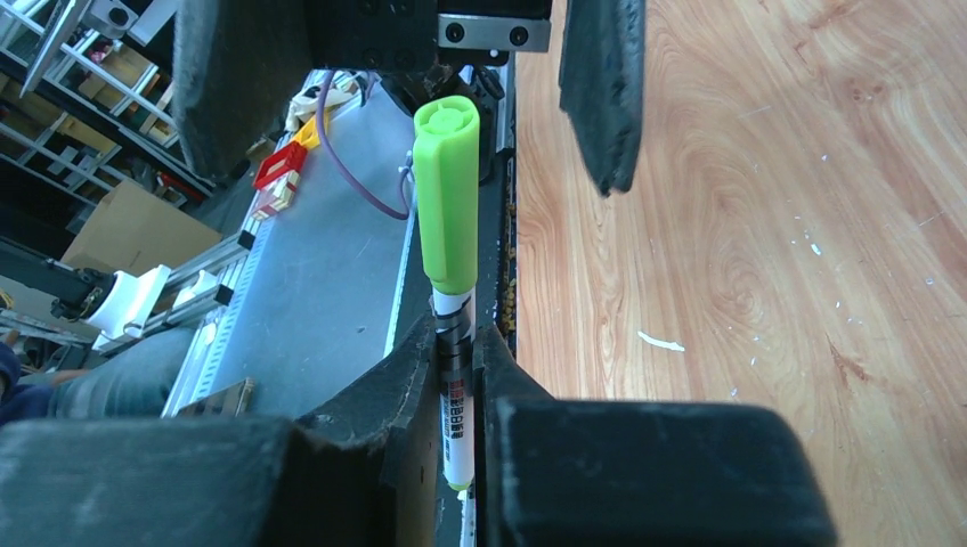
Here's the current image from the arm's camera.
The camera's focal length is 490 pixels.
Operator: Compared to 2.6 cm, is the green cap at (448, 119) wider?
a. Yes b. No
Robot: b.
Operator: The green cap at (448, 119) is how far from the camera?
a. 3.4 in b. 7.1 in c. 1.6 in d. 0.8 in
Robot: a.
